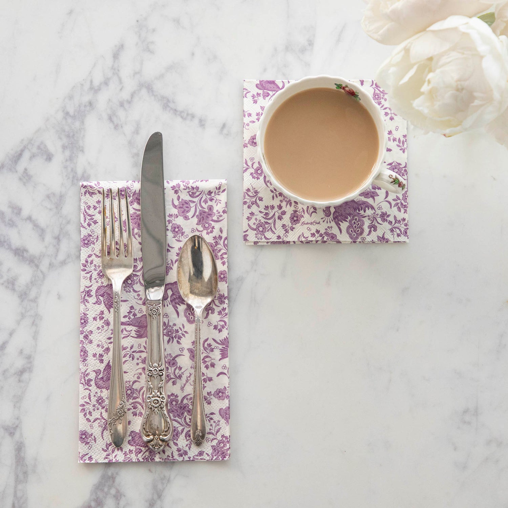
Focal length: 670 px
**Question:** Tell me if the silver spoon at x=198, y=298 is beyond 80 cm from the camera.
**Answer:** No.

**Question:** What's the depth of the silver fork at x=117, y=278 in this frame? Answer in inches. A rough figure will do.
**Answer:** 20 in.

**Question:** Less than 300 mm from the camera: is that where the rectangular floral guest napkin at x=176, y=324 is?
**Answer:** No.

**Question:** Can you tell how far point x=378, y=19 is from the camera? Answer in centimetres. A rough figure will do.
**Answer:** 43 cm.

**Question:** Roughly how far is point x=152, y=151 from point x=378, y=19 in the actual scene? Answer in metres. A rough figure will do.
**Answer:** 0.20 m.

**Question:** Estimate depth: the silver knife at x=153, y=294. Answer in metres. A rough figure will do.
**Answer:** 0.51 m.

